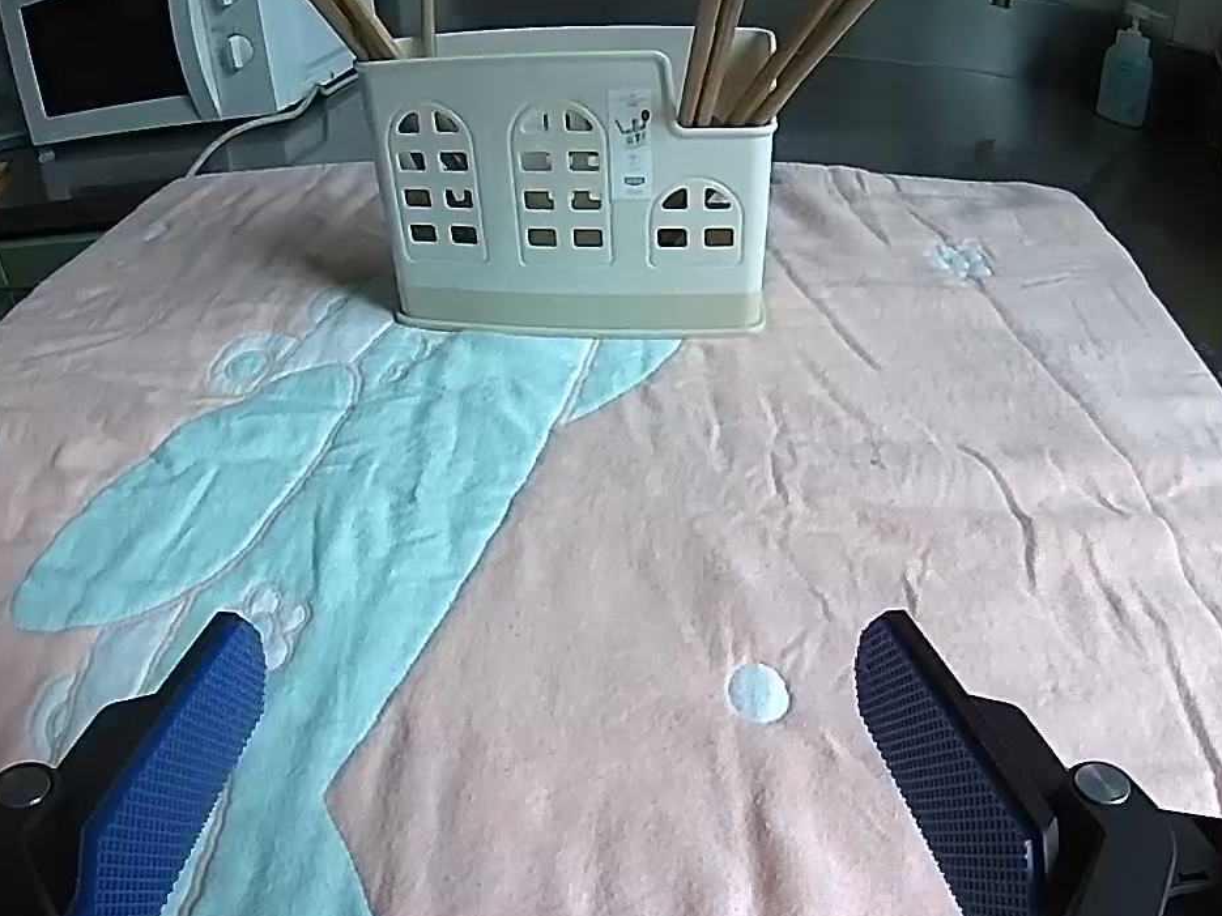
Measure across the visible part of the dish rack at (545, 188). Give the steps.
Real size ≈ 18.8 cm
Edges: (379, 180), (769, 180)
Size in pixels = 769 - 379 = 390 px
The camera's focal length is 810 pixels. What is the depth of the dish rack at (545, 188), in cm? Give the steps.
Depth = focal length × real size / size in pixels = 810 × 18.8 / 390 = 39.0 cm
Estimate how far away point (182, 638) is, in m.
0.265
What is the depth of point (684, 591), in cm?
27.0
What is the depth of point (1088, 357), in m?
0.361
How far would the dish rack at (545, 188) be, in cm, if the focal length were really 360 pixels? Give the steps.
Depth = focal length × real size / size in pixels = 360 × 18.8 / 390 = 17.4 cm
